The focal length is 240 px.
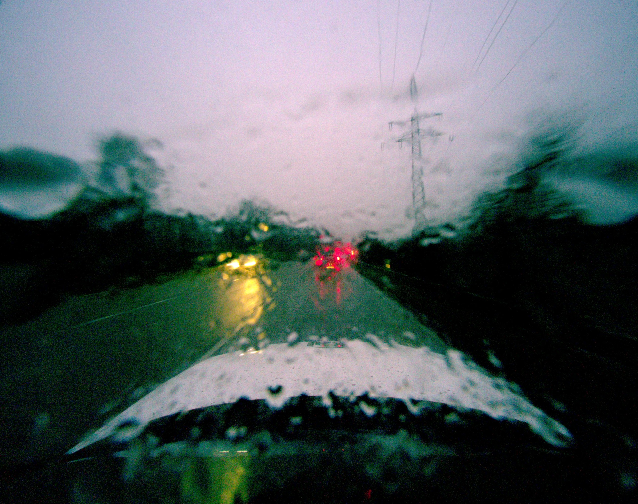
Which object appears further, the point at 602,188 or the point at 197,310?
the point at 602,188

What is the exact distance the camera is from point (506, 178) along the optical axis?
8843mm

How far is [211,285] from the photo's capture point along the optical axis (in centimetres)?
1141

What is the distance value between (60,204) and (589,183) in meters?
34.1

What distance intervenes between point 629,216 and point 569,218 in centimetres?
211

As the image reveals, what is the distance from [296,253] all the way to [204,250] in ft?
104

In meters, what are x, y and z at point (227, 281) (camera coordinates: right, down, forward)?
(-5.21, 1.66, 13.01)

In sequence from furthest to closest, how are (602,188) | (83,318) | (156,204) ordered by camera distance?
(156,204) → (602,188) → (83,318)

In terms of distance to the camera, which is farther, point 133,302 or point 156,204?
point 156,204

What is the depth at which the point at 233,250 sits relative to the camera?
24.9 meters

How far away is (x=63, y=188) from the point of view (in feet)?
76.0

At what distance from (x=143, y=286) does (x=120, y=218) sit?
708 cm

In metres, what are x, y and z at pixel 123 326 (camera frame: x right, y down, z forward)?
(-4.37, 1.63, 5.21)

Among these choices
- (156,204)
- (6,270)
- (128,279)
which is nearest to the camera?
(6,270)

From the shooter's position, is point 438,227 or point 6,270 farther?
point 438,227

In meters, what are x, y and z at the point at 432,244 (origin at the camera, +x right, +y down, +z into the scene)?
(6.46, -0.33, 14.12)

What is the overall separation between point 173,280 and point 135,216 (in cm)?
634

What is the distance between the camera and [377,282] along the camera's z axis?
1163 cm

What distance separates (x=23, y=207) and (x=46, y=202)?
3.64 meters

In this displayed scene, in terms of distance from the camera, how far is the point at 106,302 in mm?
7701

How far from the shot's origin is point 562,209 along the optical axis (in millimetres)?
7358

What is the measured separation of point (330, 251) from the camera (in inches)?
617

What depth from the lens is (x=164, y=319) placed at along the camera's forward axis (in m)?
5.66
